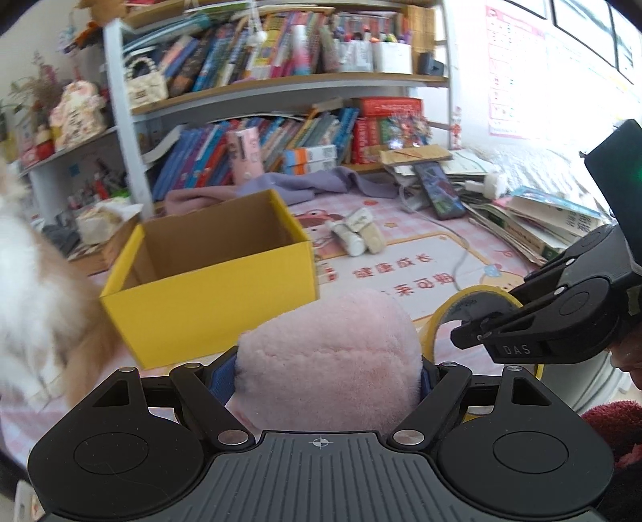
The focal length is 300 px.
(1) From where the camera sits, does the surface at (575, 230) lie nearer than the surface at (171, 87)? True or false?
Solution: true
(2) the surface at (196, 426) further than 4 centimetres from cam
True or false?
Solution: true
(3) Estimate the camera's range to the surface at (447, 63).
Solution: 68 centimetres
